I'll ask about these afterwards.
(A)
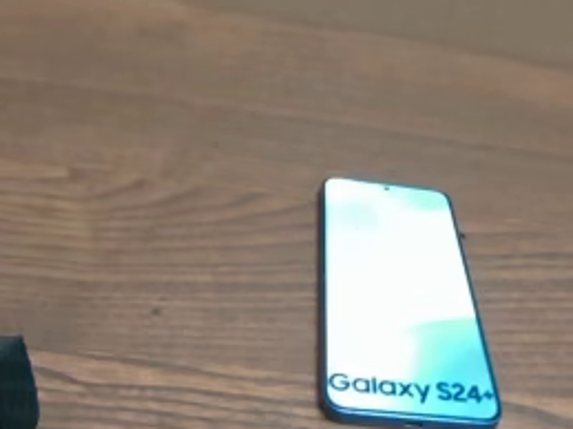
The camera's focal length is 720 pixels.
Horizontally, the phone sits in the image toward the right.
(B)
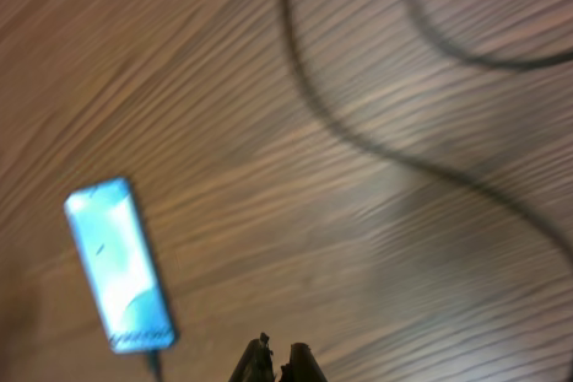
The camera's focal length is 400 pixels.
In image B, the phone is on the left.
